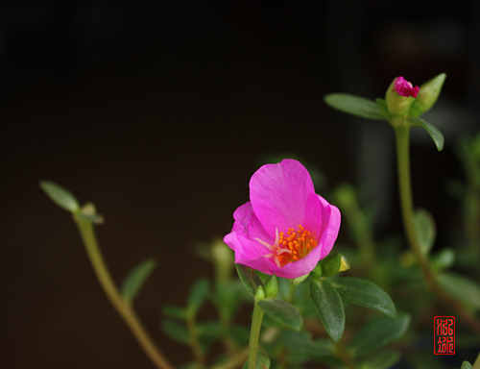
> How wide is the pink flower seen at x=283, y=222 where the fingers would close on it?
1 inch
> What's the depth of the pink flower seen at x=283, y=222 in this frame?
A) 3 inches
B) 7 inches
B
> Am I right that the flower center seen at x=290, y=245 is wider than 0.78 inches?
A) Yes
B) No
B
